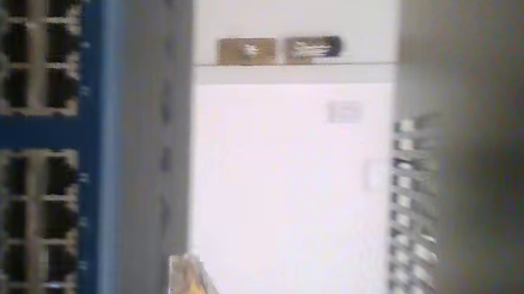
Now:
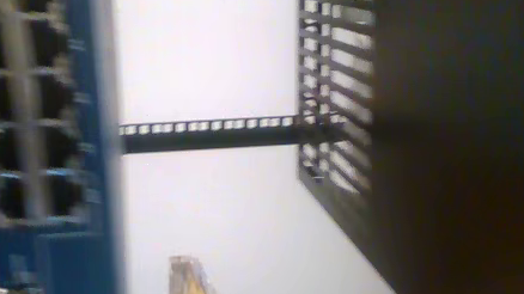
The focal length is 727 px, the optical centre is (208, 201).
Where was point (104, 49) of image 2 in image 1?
[104, 269]
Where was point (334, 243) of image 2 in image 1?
out of view
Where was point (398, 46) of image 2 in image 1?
[448, 264]
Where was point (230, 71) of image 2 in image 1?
[364, 262]
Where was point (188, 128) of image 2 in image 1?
out of view
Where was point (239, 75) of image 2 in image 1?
[374, 267]
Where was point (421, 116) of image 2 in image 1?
out of view
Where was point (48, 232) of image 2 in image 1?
out of view
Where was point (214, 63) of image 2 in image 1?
[348, 254]
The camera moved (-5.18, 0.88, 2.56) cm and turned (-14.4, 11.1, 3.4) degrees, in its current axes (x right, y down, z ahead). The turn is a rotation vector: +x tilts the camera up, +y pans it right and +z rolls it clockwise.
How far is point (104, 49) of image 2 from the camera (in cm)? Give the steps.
Same point in image 1: (104, 269)
Lens distortion: small
Without the rotation = (104, 269) rotated by (14.4, -11.1, -3.4) degrees = (-49, 94)
Shift in x = -49 − 104 = -153 px
Pixels from centre = -49 − 208 = -257 px
Depth = (focal length × move right − pixels from centre × move ahead) ÷ shift = (727 × (-5.18) − (-257) × 2.56) ÷ (-153) = (-3765.86 − (-657.92)) ÷ (-153) = -3107.94 ÷ (-153) = 20.3 cm
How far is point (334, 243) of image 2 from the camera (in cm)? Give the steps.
Same point in image 1: out of view, so can't triangulate
Depth ≈ 391.7 cm
